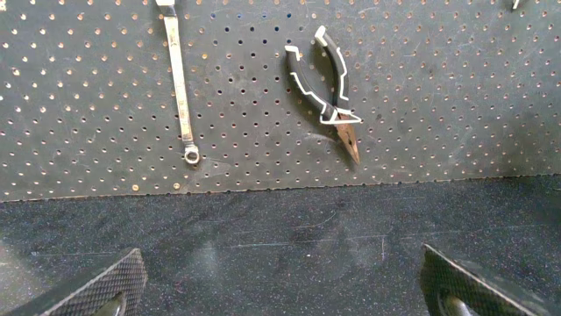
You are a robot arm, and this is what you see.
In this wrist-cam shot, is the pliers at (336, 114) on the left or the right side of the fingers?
Right
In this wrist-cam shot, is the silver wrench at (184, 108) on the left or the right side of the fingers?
Left
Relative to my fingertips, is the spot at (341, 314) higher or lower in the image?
Lower
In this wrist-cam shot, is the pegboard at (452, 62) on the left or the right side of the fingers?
Right
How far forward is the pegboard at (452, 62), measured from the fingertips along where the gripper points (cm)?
Approx. 28.3 centimetres
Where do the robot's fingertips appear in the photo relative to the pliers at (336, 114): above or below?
Below
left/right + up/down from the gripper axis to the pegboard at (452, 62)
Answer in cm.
18.8 centimetres right; 2.8 centimetres up
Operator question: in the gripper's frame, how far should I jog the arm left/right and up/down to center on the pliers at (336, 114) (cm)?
5.5 centimetres right; 2.7 centimetres down
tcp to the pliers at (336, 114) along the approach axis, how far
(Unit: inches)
Approx. 9.8 inches
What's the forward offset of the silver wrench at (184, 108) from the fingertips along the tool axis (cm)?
Approx. 23.7 centimetres
